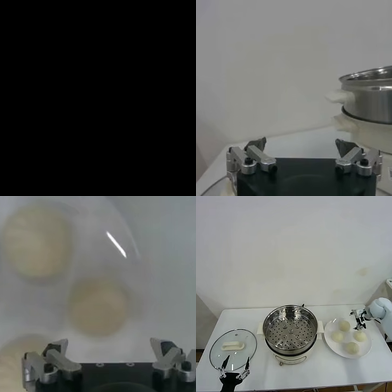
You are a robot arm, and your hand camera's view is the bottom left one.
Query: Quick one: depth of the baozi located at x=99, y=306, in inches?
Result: Estimated at 11.6 inches.
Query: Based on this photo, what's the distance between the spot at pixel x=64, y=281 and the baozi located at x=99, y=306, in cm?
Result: Close to 6.1 centimeters.
